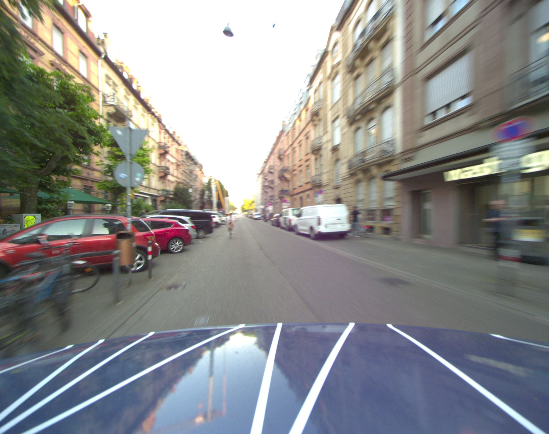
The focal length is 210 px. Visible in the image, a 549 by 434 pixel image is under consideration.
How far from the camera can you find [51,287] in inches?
109

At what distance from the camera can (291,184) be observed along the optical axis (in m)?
32.0

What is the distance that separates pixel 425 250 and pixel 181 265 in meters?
9.28

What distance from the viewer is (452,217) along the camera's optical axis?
7641 millimetres

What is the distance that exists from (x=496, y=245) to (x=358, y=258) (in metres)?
3.66

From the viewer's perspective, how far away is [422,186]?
29.3ft

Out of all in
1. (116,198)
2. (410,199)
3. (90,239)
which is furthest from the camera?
(116,198)

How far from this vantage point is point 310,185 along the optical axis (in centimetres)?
2404

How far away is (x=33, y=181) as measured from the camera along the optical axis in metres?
6.26

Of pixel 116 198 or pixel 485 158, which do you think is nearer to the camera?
pixel 485 158

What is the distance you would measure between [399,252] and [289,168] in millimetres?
26987

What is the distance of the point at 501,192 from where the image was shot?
25.1 feet

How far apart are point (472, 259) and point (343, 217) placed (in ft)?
18.3

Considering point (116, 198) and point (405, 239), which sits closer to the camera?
point (405, 239)

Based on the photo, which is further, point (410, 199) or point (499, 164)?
point (410, 199)

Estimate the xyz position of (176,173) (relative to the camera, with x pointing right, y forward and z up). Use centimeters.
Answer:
(-1936, 4282, 863)

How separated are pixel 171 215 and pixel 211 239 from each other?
3.08 m

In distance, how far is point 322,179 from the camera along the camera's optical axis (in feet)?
64.7

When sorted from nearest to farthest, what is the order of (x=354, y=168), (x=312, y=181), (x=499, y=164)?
(x=499, y=164) < (x=354, y=168) < (x=312, y=181)

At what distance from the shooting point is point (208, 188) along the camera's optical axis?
6237 cm

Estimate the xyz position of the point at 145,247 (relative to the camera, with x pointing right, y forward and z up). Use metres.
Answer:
(-3.59, 6.07, -0.85)

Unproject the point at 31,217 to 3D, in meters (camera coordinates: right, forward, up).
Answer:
(-10.93, 9.91, -0.02)

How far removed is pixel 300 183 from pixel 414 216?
1917cm
